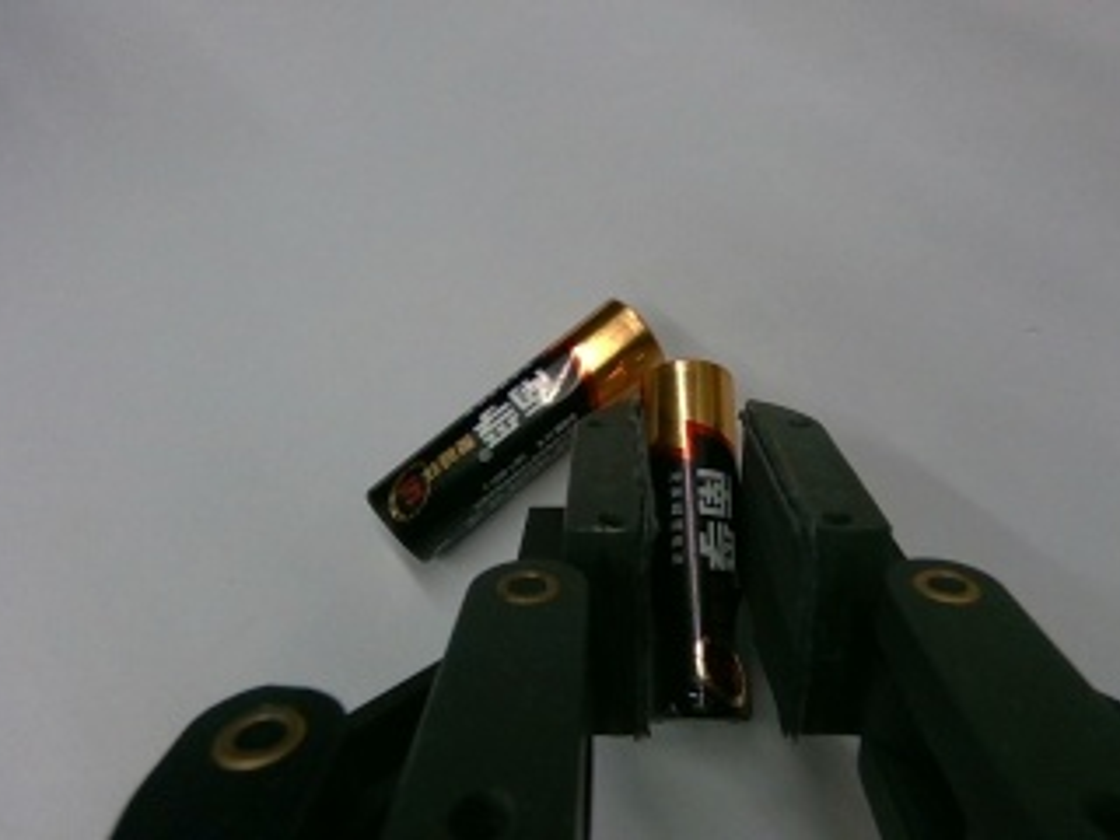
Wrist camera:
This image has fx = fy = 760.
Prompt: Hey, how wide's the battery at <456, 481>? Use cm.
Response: 1.4

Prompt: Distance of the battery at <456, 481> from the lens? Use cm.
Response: 11.1

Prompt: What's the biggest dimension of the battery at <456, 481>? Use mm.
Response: 48

